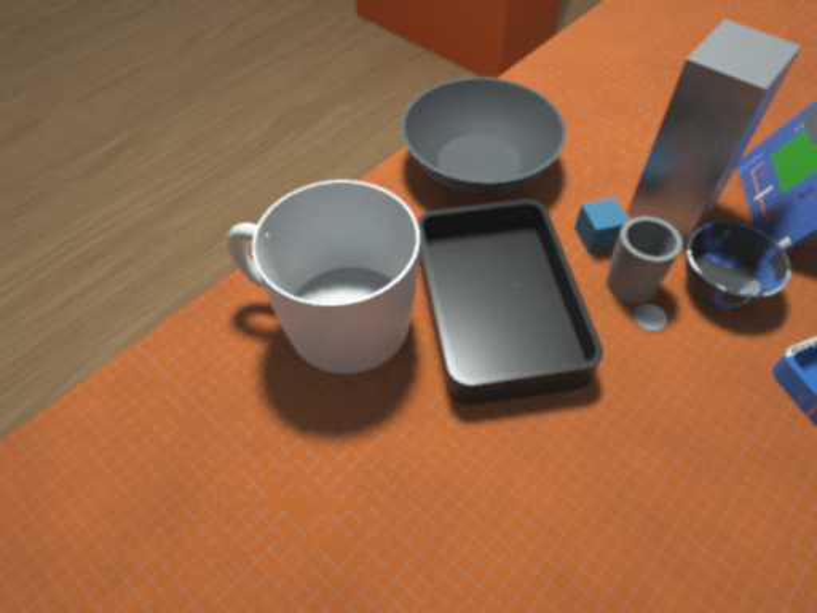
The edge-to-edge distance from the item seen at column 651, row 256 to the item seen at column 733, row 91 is 1.6 in.
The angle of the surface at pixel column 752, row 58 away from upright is 90 degrees.
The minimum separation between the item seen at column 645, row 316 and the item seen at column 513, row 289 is 1.5 in.
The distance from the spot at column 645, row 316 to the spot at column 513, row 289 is 3.5 in.
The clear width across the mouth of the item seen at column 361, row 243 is 3.5 in.
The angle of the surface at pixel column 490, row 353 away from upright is 90 degrees.
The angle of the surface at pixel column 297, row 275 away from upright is 7 degrees.
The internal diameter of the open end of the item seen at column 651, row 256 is 1.2 in.
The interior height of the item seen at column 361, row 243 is 2.9 in.
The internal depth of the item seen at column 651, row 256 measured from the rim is 1.6 in.
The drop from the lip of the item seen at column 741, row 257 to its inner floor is 0.9 in.
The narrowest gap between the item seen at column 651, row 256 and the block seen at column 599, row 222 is 0.6 in.
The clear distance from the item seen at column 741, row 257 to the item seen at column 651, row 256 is 0.5 in.
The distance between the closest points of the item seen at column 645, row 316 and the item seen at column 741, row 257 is 1.0 in.
